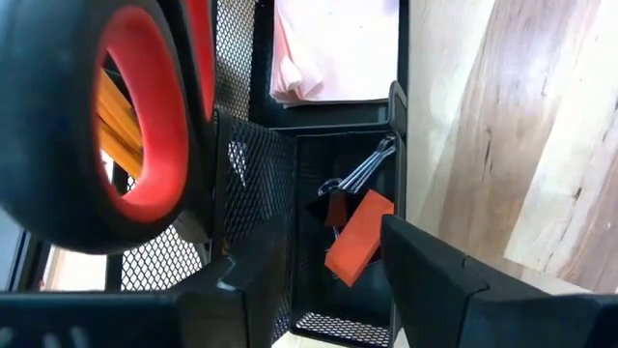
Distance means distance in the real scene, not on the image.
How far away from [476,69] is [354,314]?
6.39 inches

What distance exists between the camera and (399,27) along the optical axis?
0.176 metres

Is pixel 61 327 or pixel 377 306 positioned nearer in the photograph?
pixel 61 327

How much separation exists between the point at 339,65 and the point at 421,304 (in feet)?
0.483

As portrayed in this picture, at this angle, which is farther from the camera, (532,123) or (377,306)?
(377,306)

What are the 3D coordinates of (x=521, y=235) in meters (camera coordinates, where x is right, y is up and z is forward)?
(0.108, -0.030, 0.158)

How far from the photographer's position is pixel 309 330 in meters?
0.192

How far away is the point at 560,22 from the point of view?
0.156 meters

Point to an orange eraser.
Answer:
[359, 240]

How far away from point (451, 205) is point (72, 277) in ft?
1.124

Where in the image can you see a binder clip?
(359, 178)

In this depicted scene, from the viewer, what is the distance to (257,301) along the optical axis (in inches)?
2.65

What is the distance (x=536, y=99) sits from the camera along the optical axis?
0.159 meters

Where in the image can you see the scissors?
(145,115)

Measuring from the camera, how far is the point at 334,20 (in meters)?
0.190

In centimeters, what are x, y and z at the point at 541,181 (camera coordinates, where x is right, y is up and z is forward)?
(11.6, -0.2, 15.6)

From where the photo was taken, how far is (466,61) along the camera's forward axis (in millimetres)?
172

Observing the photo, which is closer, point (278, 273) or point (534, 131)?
point (278, 273)

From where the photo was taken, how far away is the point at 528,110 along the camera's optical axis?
0.160 m

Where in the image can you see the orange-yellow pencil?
[119,130]

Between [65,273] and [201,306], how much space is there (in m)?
0.357
